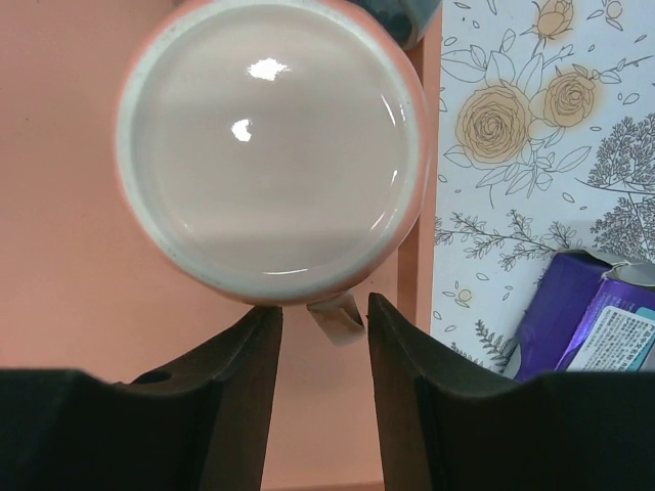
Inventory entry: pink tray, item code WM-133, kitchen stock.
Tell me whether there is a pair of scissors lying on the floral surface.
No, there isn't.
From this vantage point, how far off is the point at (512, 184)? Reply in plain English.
The distance from the camera to the point at (512, 184) comes out to 21.2 cm.
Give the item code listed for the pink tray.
The item code for the pink tray is WM-133.
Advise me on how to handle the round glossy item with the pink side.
Grip it gently; don't drop it.
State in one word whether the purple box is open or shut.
Open
